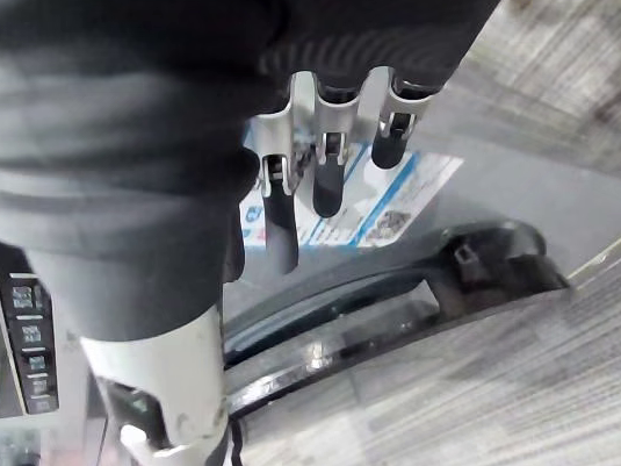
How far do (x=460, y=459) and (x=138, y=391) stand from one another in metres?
0.910

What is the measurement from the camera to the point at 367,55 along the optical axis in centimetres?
7.2

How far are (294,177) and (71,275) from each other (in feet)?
0.389

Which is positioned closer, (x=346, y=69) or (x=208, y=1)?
(x=208, y=1)

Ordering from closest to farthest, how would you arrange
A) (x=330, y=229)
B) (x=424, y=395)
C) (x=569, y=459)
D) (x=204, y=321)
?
(x=204, y=321) → (x=330, y=229) → (x=569, y=459) → (x=424, y=395)

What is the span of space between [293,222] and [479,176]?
133 millimetres

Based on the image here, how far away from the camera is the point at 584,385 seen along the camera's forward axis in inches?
23.61

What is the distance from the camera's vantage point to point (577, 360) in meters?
0.606

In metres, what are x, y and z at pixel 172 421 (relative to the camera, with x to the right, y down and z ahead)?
(-0.026, 0.035, 0.065)

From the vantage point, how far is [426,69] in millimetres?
90

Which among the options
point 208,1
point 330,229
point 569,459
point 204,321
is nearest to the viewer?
point 208,1

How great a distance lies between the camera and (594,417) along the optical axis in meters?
0.589

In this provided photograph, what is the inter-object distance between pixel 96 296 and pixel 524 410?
2.653 ft

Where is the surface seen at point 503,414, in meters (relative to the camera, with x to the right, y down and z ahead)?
(0.361, 0.342, 0.700)

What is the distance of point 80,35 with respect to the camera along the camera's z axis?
3.5 centimetres

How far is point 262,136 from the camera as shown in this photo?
0.442ft

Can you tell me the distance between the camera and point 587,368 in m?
0.595

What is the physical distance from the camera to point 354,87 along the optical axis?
0.135 m

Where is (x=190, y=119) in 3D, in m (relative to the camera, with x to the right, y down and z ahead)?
(-0.016, -0.015, 0.045)

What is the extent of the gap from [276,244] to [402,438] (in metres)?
0.913

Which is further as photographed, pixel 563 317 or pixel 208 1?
pixel 563 317

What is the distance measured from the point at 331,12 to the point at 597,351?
72.2cm

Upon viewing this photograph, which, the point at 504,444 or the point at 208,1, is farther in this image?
the point at 504,444
